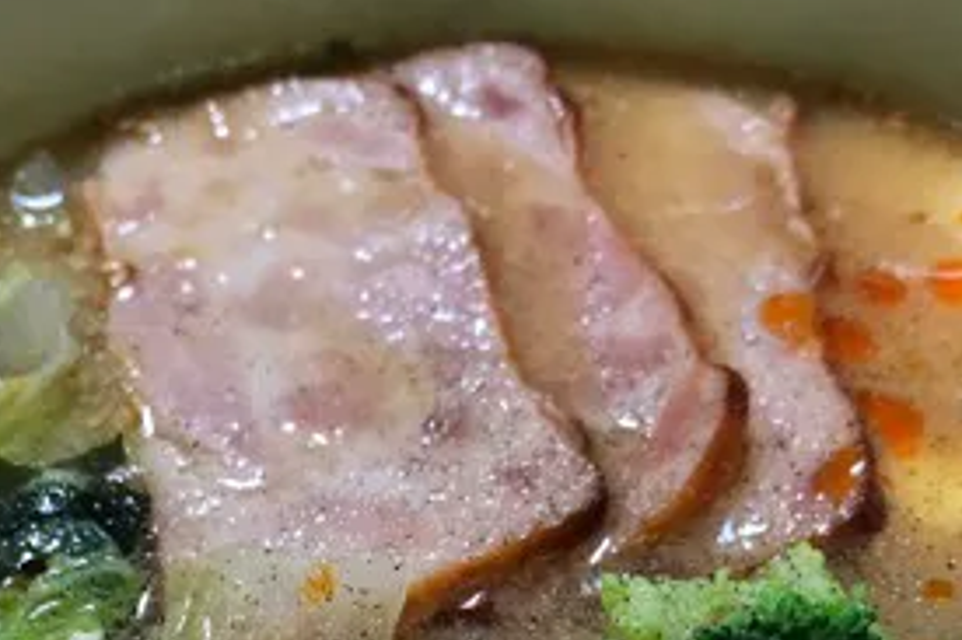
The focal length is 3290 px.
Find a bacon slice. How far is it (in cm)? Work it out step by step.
Pixel: (327, 344)
Edges: (166, 120), (487, 575)
Size in the image = sqrt((487 - 166)^2 + (575 - 120)^2) = 557 px
True size ≈ 5.6 cm
Depth = focal length * true size / size in the image = 3290 * 5.6 / 557 = 33.1 cm
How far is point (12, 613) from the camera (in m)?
0.305
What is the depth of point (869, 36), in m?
0.363
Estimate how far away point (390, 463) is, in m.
0.323
